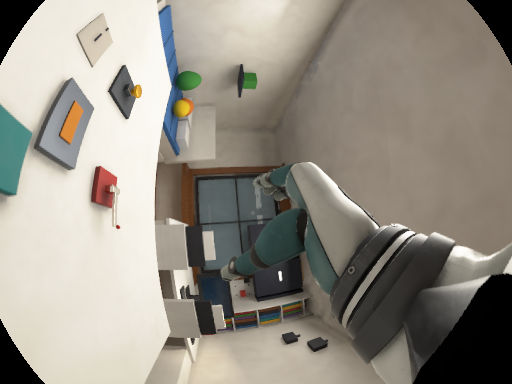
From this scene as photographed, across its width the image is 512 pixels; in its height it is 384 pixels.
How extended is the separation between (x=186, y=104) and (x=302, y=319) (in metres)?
3.693

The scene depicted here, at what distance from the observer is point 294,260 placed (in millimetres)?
2858

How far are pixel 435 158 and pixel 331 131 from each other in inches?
54.34

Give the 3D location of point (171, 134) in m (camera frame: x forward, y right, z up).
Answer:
(1.945, -1.086, 0.739)

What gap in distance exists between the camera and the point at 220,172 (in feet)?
10.990

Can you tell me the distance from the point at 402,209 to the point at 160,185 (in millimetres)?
3753

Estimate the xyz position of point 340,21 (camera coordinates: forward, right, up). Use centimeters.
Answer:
(118.9, 105.4, 212.6)

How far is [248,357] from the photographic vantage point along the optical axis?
1.428 meters

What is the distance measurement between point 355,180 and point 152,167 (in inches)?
71.53

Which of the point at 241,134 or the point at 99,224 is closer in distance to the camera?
the point at 99,224

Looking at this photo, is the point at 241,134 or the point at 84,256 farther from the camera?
the point at 241,134

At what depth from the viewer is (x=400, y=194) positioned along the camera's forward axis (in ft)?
3.513

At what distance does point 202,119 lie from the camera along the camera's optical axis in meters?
2.783

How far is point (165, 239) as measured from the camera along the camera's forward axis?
143.9 centimetres

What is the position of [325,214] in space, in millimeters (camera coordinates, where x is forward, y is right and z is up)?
(82, 35, -11)

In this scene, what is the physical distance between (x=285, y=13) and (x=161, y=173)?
3486 mm

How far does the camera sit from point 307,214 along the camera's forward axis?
9.7 centimetres

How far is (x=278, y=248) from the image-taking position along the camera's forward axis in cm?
10.2

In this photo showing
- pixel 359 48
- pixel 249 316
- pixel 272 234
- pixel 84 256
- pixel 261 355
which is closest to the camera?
pixel 272 234

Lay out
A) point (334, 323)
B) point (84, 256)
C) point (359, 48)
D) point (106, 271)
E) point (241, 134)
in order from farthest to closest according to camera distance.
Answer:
point (241, 134)
point (334, 323)
point (359, 48)
point (106, 271)
point (84, 256)

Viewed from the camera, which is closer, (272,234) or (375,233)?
(375,233)

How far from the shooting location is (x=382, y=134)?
119.6 centimetres

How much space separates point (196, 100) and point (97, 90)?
2880mm
